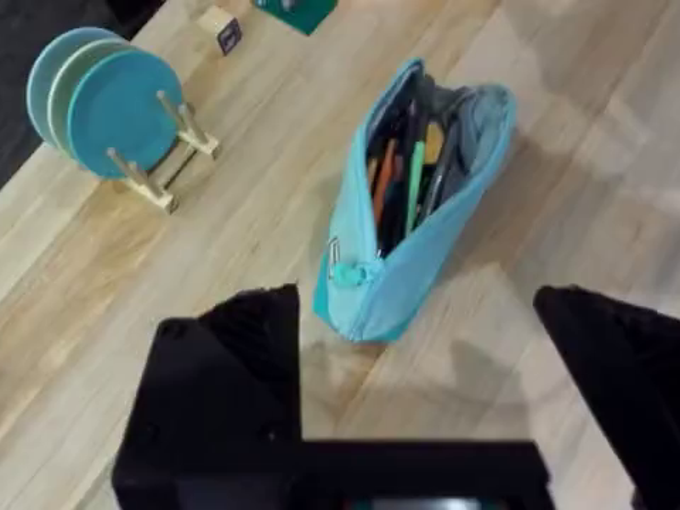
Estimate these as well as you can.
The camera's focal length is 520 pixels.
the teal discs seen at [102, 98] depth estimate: 16.0 in
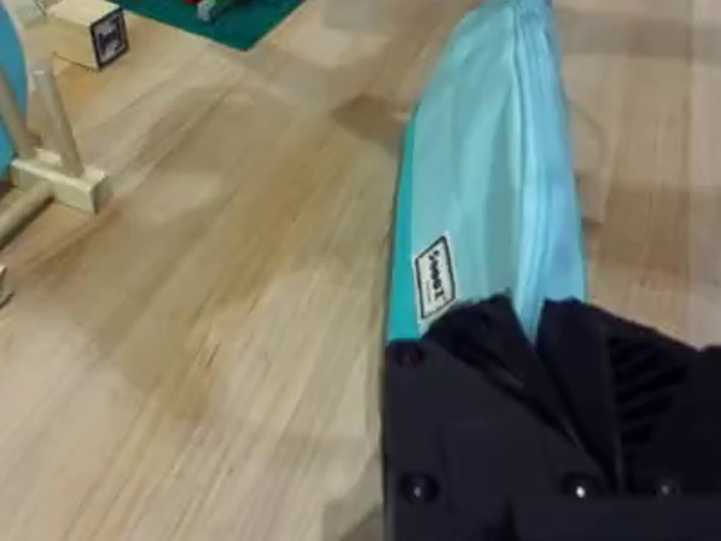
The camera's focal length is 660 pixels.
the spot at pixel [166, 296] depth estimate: 11.3 in
